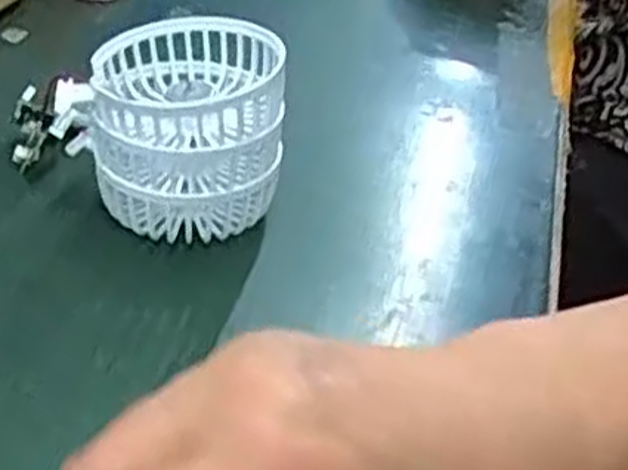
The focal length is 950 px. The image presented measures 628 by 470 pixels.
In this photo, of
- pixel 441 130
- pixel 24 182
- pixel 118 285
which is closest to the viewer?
pixel 118 285

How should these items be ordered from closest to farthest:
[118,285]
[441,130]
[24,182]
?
[118,285]
[24,182]
[441,130]

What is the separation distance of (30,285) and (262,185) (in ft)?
0.369

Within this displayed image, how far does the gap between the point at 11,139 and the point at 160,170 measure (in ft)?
0.407

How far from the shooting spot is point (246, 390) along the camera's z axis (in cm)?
22.1

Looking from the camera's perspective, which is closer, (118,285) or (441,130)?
(118,285)

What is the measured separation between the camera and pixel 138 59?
451mm

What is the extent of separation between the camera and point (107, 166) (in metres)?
0.420

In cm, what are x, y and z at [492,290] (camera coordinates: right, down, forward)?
(7.8, 2.3, 43.5)

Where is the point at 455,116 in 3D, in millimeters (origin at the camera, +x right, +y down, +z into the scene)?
(81, -69, 554)

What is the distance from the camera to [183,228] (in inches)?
17.08

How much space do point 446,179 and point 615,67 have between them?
34.4cm

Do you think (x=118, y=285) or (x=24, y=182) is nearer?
(x=118, y=285)

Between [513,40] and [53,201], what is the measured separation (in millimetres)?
345

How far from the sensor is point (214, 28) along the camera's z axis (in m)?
0.450

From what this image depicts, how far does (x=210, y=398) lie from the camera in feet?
0.737

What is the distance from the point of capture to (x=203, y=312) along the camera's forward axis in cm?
40.2

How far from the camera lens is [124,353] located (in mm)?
376

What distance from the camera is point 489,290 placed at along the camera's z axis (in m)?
0.436

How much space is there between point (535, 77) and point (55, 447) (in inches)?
15.47

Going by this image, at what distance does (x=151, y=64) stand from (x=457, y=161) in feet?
0.569

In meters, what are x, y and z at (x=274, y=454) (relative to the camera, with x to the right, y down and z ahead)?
(-0.009, 0.046, 0.208)
